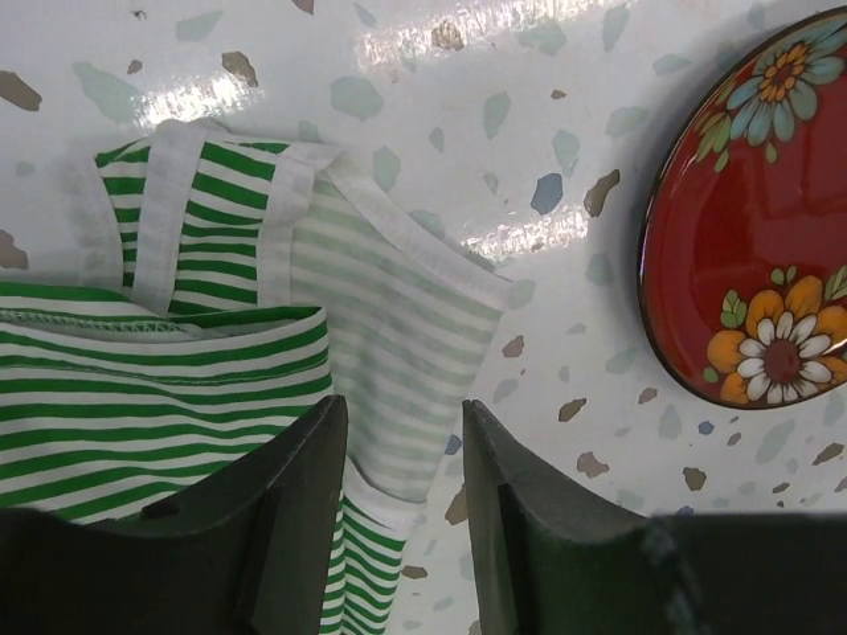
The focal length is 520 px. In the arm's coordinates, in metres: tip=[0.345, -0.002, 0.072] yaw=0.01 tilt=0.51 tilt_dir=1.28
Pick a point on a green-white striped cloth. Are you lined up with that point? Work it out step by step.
Green-white striped cloth: pixel (266, 225)
Spot straight below the gripper: (387, 340)
Offset right in the picture ≈ -0.038 m
Offset up in the picture ≈ 0.045 m
Picture right, in the arm's axes = (cos(yaw), sin(yaw)) = (cos(0.01), sin(0.01)) = (1.000, 0.010)
Picture up, in the arm's axes = (-sin(yaw), cos(yaw)) = (-0.010, 1.000)
Move = offset right × picture right + offset up × picture up = -0.038 × (1.000, 0.010) + 0.045 × (-0.010, 1.000) = (-0.038, 0.045) m
Target = tip + move = (0.345, -0.002) + (-0.038, 0.045) = (0.307, 0.043) m
Distance to move = √((-0.038)² + 0.045²) = 0.059 m
Lined up (within 0.02 m)? 0.059 ≥ 0.02, so no
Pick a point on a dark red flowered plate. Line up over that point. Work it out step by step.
Dark red flowered plate: pixel (743, 274)
Spot straight below the gripper: (387, 340)
Offset right in the picture ≈ 0.153 m
Offset up in the picture ≈ 0.018 m
Picture right, in the arm's axes = (cos(yaw), sin(yaw)) = (cos(0.01), sin(0.01)) = (1.000, 0.010)
Picture up, in the arm's axes = (-sin(yaw), cos(yaw)) = (-0.010, 1.000)
Move = offset right × picture right + offset up × picture up = 0.153 × (1.000, 0.010) + 0.018 × (-0.010, 1.000) = (0.153, 0.020) m
Target = tip + move = (0.345, -0.002) + (0.153, 0.020) = (0.498, 0.018) m
Distance to move = √(0.153² + 0.020²) = 0.154 m
Lined up to begin with (within 0.02 m)? 0.154 ≥ 0.02, so no
